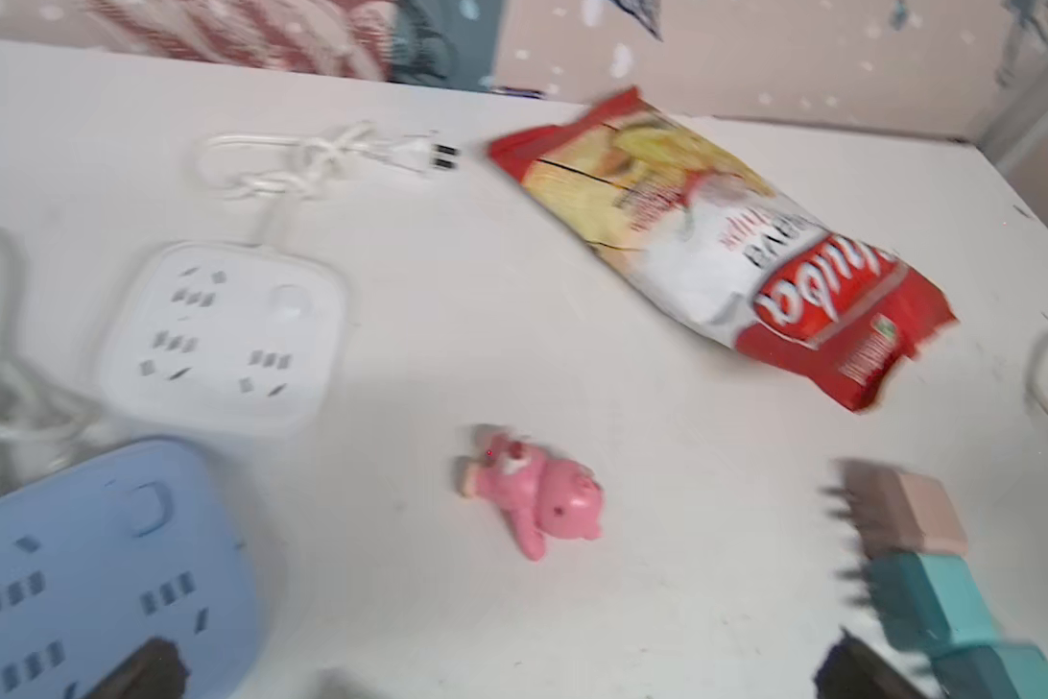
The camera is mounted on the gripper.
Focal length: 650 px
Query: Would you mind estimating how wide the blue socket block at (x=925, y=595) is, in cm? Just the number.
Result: 5.0
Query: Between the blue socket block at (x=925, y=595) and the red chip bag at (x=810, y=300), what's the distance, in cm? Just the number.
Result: 15.2
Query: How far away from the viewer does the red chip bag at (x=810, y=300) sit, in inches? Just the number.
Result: 15.1
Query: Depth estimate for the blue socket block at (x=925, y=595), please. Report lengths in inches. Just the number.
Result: 12.4
